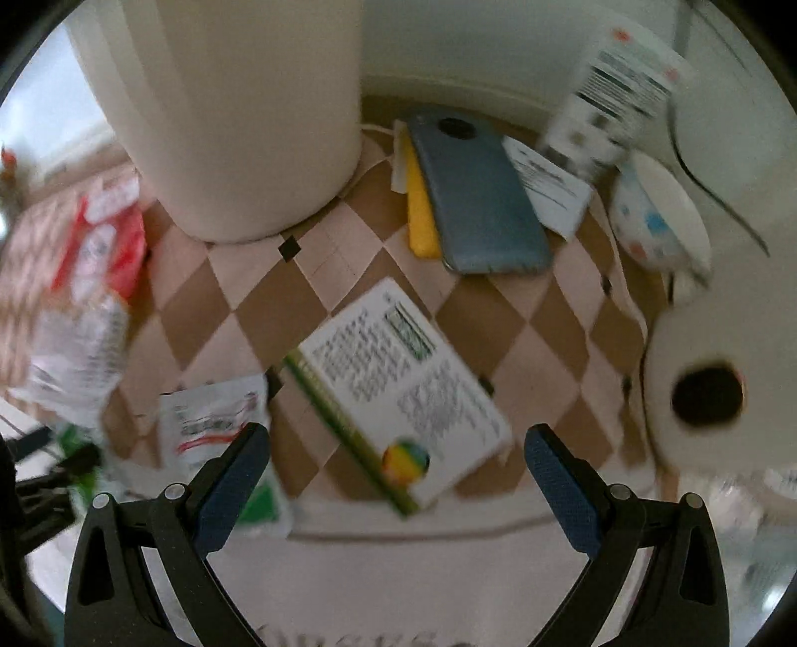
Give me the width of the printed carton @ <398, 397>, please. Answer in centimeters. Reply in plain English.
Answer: The printed carton @ <398, 397> is roughly 7.1 centimetres across.
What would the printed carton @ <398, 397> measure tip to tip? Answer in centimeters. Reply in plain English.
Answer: A ruler laid along the printed carton @ <398, 397> would read about 10.1 centimetres.
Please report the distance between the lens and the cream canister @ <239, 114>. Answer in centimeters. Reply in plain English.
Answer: The cream canister @ <239, 114> appears at a camera distance of 8.8 centimetres.
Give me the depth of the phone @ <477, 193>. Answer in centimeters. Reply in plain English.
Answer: The phone @ <477, 193> is at a depth of 18.0 centimetres.
